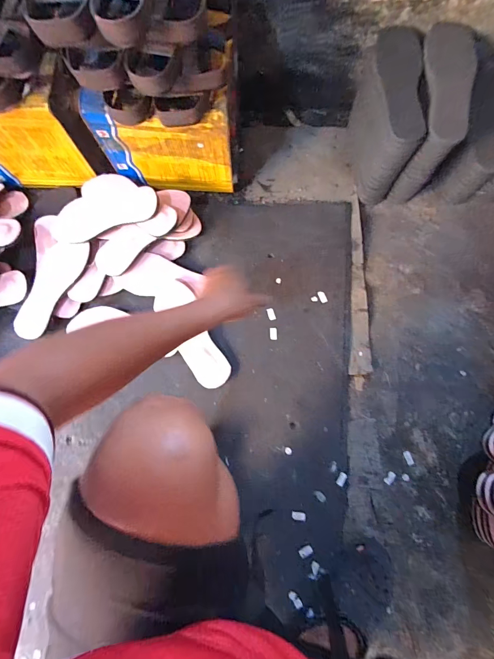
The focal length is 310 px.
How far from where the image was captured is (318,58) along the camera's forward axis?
688 mm

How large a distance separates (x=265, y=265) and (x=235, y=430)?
36.3cm

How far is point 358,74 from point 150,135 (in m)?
0.486

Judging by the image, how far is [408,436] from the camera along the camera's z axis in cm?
63.3

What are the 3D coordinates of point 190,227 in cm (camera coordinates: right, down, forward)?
(-12.7, -23.0, 70.7)

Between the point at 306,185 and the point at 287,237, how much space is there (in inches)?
5.80

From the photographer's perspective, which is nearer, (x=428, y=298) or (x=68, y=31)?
(x=68, y=31)

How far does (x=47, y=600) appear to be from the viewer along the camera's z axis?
0.288 metres

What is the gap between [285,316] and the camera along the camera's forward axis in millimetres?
684

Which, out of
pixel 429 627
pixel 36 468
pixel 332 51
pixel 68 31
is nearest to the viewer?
pixel 36 468

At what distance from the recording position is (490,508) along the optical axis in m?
0.521

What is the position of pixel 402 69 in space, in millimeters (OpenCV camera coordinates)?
(323, -539, 651)

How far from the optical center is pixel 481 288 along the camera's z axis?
27.73 inches

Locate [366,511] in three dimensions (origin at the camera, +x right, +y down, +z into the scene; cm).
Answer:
(22.7, 34.3, 59.3)

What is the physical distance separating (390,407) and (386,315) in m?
0.199

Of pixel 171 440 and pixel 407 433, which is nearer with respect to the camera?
pixel 171 440

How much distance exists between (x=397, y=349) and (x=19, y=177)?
3.080ft

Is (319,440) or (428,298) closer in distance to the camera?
(319,440)

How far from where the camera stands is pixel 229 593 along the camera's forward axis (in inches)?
21.38

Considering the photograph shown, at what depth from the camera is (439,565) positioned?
1.859 ft

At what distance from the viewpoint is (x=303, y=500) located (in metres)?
0.597

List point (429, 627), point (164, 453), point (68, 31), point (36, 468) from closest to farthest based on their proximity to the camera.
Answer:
point (36, 468) → point (164, 453) → point (68, 31) → point (429, 627)

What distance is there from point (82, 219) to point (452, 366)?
2.796 feet
